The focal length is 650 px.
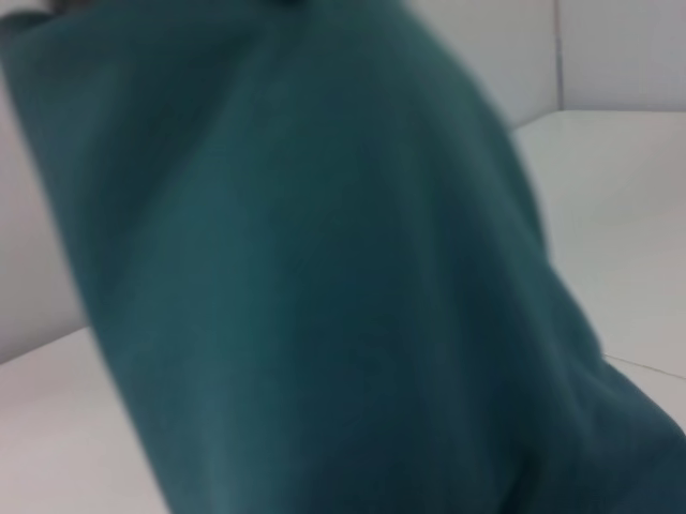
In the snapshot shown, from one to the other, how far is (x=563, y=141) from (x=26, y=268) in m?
0.685

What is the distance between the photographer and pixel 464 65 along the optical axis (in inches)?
33.93

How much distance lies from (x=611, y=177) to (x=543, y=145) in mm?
182

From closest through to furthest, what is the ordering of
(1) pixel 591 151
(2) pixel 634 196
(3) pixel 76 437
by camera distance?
(3) pixel 76 437, (2) pixel 634 196, (1) pixel 591 151

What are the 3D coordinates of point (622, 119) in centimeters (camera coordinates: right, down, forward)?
(39.6, -20.4, 95.1)

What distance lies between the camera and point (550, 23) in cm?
94.6

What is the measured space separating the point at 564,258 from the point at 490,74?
0.420 metres

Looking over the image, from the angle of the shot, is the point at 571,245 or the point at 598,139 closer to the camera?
the point at 571,245

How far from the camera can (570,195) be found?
703 millimetres

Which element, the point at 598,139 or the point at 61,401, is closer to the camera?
the point at 61,401

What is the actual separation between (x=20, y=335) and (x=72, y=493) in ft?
0.808

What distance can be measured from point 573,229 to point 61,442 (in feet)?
1.535

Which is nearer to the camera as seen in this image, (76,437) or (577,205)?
(76,437)

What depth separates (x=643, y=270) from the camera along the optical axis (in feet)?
1.702

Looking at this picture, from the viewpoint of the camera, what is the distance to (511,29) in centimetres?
90.2

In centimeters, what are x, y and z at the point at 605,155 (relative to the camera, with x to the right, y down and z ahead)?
(31.7, -12.9, 81.2)

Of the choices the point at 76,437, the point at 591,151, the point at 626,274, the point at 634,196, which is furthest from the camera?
the point at 591,151

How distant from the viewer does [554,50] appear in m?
0.969

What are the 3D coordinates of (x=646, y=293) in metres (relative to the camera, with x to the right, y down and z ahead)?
(0.219, 0.025, 0.483)

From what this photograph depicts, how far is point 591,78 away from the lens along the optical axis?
3.230 feet

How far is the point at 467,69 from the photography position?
0.871 metres

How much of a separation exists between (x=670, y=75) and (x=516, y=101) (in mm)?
205

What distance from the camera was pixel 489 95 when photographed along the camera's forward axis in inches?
35.74
